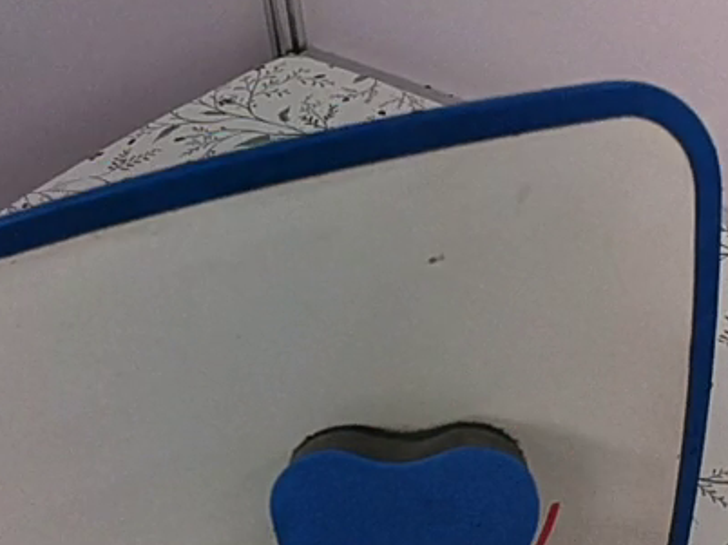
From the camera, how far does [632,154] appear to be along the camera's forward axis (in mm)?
91

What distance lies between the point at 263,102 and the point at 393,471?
0.515 metres

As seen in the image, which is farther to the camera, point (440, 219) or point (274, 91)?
point (274, 91)

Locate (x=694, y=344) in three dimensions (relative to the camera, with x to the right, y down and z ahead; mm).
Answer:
(63, 14, 106)

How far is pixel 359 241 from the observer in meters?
0.089

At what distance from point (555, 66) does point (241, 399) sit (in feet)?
1.446

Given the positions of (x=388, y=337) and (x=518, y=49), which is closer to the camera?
(x=388, y=337)

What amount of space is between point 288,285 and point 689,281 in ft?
0.231

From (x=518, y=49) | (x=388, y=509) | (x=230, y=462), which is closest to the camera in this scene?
(x=388, y=509)

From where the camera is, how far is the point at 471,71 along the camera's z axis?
20.73 inches

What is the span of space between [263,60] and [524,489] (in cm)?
68.3

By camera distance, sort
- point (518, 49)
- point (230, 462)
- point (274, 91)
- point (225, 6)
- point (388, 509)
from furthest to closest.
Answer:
1. point (225, 6)
2. point (274, 91)
3. point (518, 49)
4. point (230, 462)
5. point (388, 509)

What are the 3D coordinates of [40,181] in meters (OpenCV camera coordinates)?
(-0.320, -0.089, 0.550)

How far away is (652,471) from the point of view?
4.57 inches

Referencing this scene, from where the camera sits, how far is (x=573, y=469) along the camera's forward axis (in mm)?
111

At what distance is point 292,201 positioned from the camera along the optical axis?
8.5 cm

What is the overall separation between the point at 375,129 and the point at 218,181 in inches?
0.90

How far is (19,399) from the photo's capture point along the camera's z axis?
8.8 cm

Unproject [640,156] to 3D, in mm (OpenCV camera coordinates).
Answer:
(44, -19, 91)

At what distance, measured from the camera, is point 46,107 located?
522 mm

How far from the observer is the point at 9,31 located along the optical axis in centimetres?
46.3

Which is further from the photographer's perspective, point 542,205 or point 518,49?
point 518,49

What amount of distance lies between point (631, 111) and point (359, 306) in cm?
5.2
